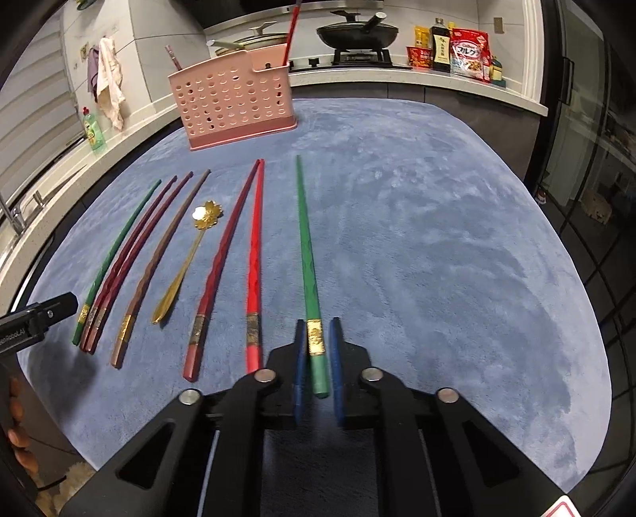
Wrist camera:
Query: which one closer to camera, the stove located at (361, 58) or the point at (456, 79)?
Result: The point at (456, 79)
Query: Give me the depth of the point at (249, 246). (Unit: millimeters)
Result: 173 millimetres
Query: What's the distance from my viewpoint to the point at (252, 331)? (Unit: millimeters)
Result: 125 millimetres
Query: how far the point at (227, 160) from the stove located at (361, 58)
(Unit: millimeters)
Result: 840 millimetres
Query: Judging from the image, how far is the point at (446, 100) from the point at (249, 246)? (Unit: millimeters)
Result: 800 millimetres
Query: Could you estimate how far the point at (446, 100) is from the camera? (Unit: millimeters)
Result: 576 millimetres
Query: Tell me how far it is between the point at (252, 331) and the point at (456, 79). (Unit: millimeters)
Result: 858 millimetres
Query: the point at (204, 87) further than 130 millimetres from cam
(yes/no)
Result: Yes
